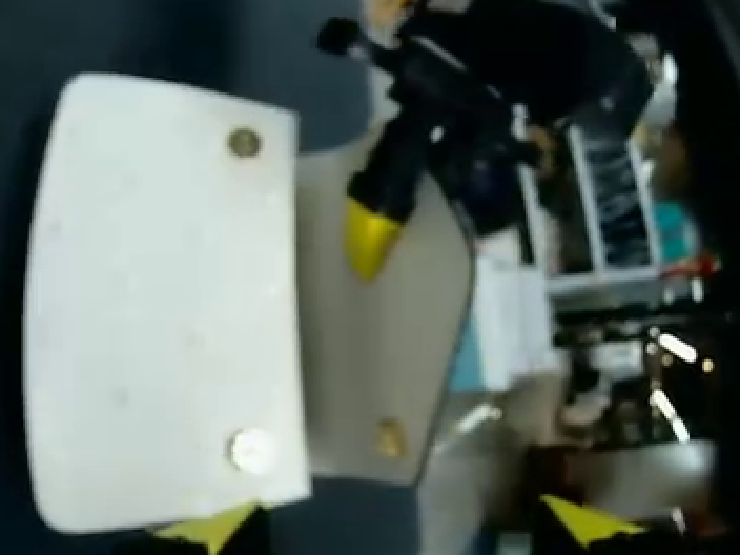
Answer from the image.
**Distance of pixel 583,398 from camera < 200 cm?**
No.

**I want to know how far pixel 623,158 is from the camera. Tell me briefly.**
Estimated at 239.7 cm.

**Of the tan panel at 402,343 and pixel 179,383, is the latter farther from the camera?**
No.

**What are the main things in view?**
A white flap with metal fasteners, a tan panel, yellow-tipped black gripper parts, a dark blue surface and a blurry room

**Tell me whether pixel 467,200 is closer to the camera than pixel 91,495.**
No.

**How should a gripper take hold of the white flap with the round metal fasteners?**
Pinch it gently by an edge

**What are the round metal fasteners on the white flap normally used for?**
Fasteners like these are normally used to hold pieces together or keep a flap closed.

